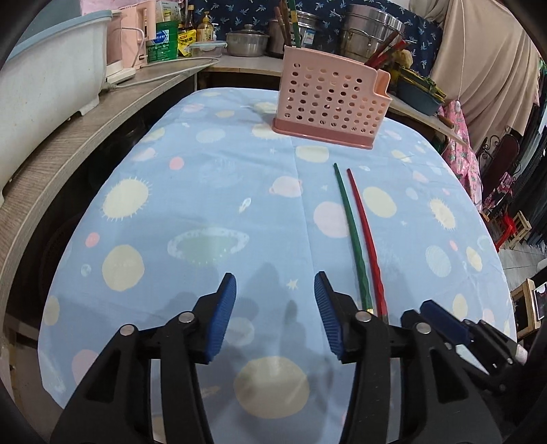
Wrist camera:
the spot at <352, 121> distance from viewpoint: 0.30 metres.
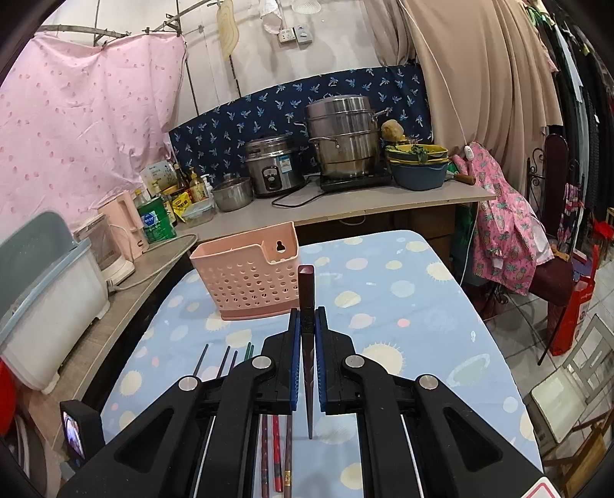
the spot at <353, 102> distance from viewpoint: 0.72 metres.
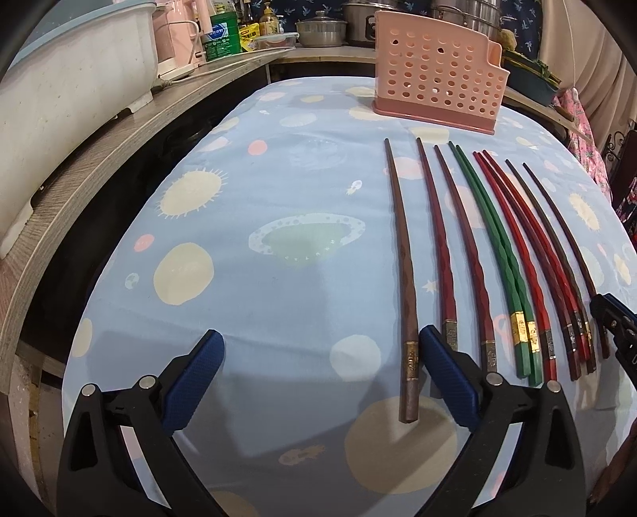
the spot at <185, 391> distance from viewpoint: 0.07 metres.
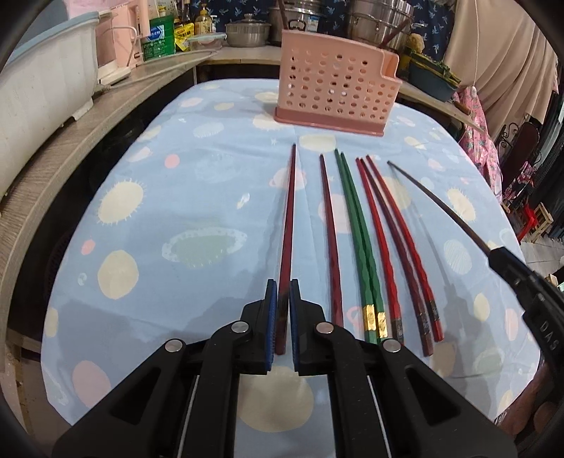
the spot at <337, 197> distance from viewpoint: 0.22 metres.
